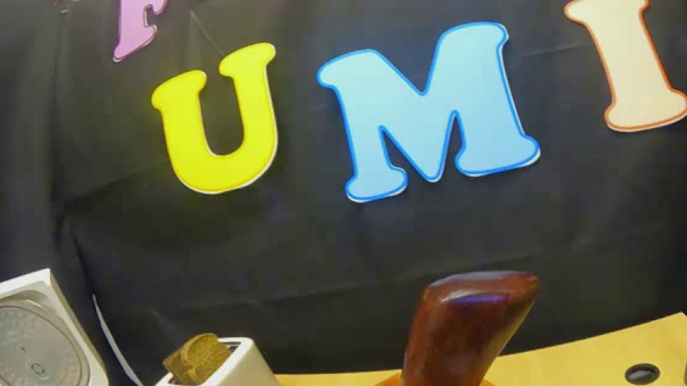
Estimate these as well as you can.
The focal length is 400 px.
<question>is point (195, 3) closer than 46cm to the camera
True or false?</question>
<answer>false</answer>
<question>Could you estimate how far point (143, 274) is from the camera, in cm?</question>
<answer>89.5</answer>
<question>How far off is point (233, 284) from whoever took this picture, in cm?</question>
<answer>81.5</answer>
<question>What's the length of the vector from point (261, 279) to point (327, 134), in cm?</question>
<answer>36.0</answer>
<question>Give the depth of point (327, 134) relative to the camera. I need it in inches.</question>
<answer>28.2</answer>
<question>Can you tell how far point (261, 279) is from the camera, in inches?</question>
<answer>31.2</answer>
